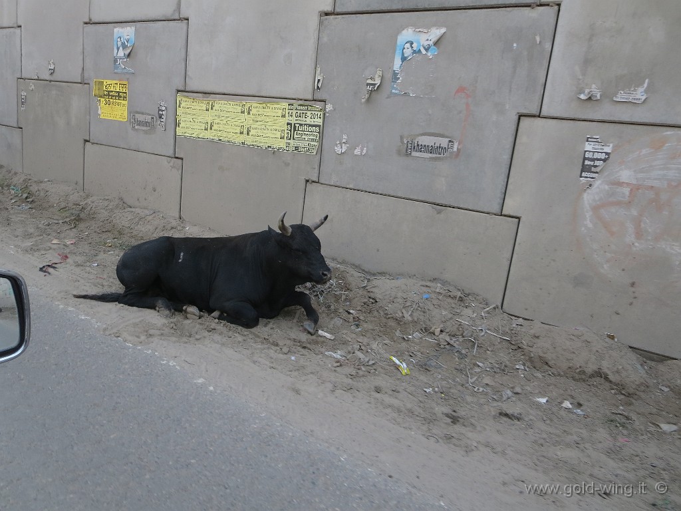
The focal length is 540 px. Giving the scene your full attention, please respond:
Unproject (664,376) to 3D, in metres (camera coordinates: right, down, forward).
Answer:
(2.63, 0.98, 4.37)

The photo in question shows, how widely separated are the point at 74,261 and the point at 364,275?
3543 millimetres

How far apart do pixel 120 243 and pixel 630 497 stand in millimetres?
6776

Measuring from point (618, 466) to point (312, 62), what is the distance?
5118 mm

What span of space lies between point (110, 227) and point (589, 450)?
721 cm

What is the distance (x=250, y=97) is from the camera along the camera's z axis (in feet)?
23.0

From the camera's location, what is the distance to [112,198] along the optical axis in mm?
9055

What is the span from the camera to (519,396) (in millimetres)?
4238

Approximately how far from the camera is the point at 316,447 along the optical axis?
3195mm

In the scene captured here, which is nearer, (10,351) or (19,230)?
(10,351)

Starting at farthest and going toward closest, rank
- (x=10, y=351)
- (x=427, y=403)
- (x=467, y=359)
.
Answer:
(x=467, y=359)
(x=427, y=403)
(x=10, y=351)

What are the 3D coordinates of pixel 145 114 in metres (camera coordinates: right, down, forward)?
(-3.04, -2.19, 8.39)

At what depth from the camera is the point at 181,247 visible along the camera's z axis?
5598 mm

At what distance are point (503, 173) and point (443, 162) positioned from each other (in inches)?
25.1

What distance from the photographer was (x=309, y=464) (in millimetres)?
3029

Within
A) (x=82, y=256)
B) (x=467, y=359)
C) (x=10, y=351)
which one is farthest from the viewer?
(x=82, y=256)

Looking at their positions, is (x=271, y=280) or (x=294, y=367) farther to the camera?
(x=271, y=280)

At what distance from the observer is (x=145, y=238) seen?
780cm

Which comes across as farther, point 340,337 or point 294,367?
point 340,337

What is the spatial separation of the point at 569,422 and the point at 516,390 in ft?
1.61

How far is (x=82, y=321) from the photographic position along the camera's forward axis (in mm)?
4750

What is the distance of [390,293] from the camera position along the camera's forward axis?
5539 millimetres

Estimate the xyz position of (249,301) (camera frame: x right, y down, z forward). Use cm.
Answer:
(-89, 44, 525)
